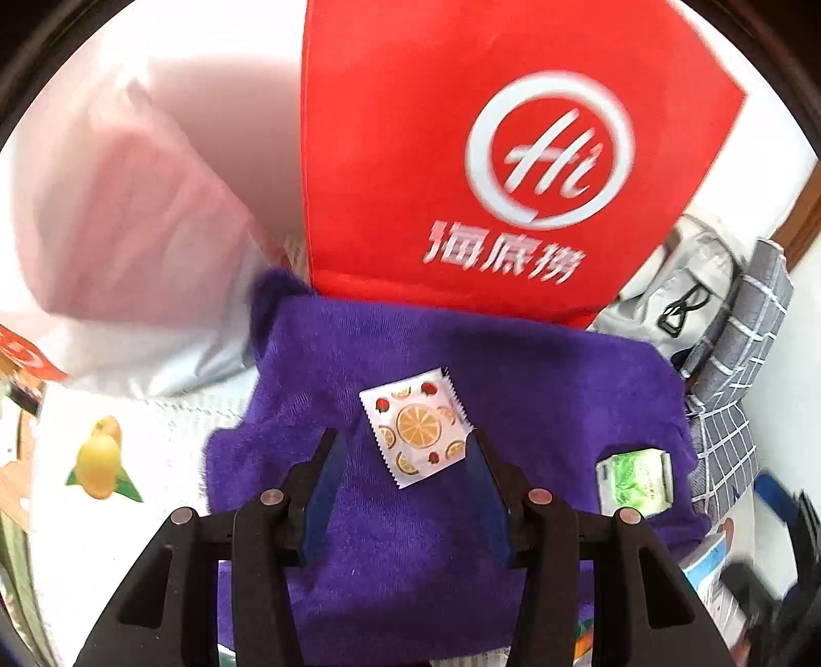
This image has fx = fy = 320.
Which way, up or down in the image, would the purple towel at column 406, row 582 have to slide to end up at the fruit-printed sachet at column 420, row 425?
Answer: up
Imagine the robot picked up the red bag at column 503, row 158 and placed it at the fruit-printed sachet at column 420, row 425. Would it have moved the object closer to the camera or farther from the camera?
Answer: farther
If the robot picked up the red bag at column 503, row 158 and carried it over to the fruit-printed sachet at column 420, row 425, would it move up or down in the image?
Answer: down
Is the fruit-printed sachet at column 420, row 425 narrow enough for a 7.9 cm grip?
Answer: yes
